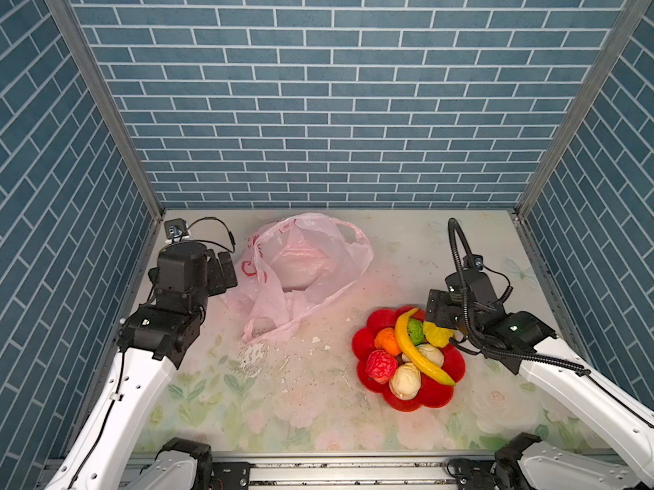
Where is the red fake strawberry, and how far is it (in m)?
(380, 364), 0.833 m
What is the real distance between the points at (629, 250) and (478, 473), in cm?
57.4
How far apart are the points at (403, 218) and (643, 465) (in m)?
0.871
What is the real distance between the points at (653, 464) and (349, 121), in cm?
88.2
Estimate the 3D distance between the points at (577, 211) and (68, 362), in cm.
128.5
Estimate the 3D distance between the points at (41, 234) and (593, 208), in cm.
124.5
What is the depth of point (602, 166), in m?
0.924
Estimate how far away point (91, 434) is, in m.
0.418
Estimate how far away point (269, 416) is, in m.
0.836
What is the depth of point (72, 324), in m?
0.852
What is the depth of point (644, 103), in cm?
80.6
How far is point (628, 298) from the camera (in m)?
0.843
